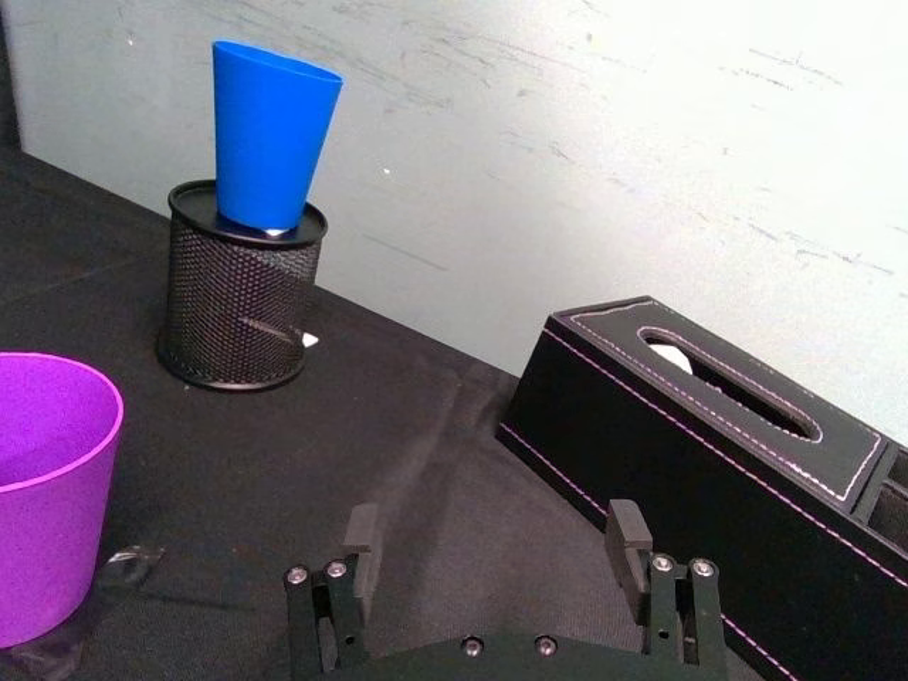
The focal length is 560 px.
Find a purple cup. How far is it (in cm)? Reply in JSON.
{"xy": [61, 407], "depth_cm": 19.4}
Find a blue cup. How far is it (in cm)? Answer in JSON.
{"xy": [275, 100], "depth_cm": 25.9}
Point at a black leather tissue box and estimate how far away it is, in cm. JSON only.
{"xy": [752, 475], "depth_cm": 25.3}
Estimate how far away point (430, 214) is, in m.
0.70
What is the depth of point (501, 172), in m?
0.65
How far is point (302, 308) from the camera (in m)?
0.33
